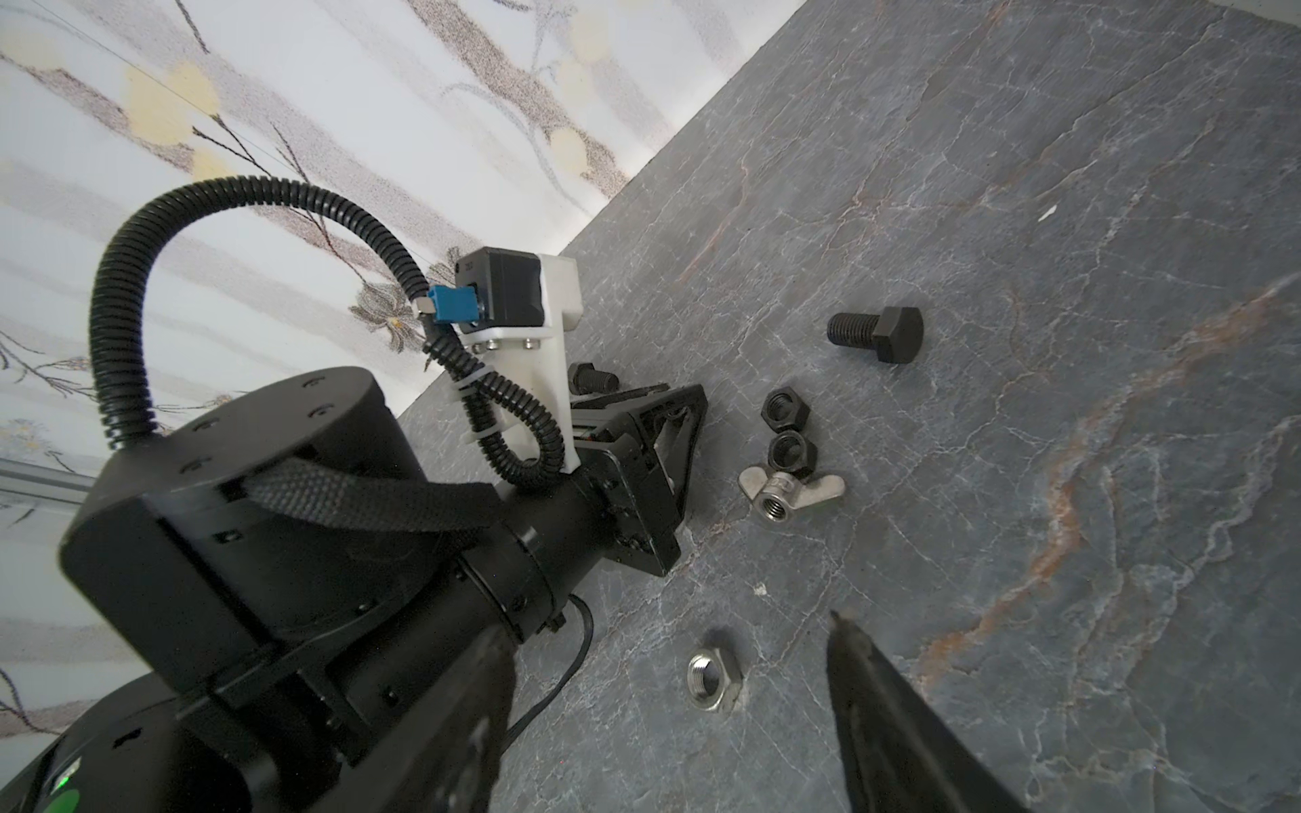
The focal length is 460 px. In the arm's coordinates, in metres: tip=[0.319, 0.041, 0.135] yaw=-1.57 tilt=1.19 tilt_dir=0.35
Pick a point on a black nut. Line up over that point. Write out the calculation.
Black nut: at (793, 452)
Where the gripper would land: (880, 679)
Offset right in the picture ≈ -0.016 m
Offset up in the picture ≈ 0.093 m
Picture right, in the arm's axes = (cos(yaw), sin(yaw)) = (cos(-1.57), sin(-1.57)) = (0.001, -1.000)
Picture up, in the arm's axes = (-sin(yaw), cos(yaw)) = (1.000, 0.001)
Move = offset right · picture right + offset up · picture up = -0.016 · (0.001, -1.000) + 0.093 · (1.000, 0.001) = (0.093, 0.016) m
Goal = tip + move = (0.319, 0.041) + (0.093, 0.016) = (0.412, 0.057) m
Length of the move = √(0.093² + 0.016²) = 0.094 m
Already lined up (within 0.02 m)? 0.094 ≥ 0.02, so no
